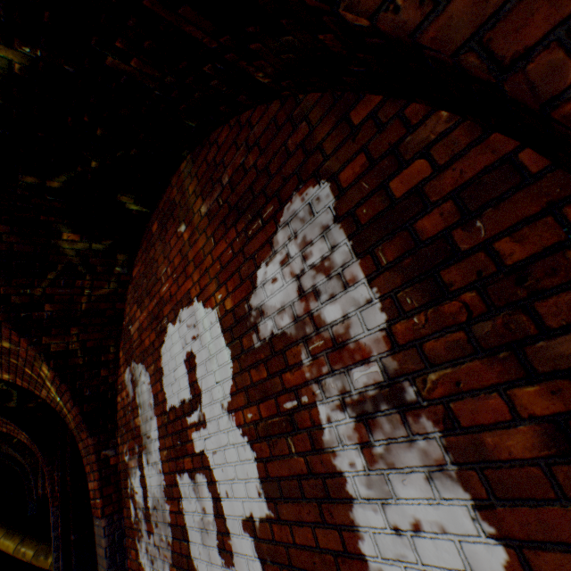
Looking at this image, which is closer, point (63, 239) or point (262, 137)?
point (262, 137)

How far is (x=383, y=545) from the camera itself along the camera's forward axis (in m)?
1.01

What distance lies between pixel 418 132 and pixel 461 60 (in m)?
0.42

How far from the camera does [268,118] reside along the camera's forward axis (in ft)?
5.00

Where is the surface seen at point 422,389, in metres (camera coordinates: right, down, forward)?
(0.44, 0.34, 0.93)

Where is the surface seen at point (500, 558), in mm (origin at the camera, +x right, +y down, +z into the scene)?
(581, 737, 770)

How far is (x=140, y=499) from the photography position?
2828mm

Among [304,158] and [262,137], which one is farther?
[262,137]

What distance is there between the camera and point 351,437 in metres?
1.11

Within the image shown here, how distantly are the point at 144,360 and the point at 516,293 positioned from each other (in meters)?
2.97

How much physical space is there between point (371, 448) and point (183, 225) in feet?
6.48

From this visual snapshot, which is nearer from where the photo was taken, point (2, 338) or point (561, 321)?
point (561, 321)

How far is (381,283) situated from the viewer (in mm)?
1038

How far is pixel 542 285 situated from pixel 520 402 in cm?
31

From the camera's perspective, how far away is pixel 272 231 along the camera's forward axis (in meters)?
1.48

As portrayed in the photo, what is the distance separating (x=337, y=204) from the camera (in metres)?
1.19

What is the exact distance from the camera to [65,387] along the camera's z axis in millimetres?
3150

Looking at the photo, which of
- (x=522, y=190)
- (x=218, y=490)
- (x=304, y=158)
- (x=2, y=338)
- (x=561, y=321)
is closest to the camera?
(x=561, y=321)

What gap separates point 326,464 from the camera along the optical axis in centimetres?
119

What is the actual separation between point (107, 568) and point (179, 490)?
184cm

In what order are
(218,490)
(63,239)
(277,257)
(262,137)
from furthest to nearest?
(63,239), (218,490), (262,137), (277,257)

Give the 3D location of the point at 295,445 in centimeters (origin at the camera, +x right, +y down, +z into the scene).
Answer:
(5, 74, 133)

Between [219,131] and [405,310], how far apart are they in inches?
65.5
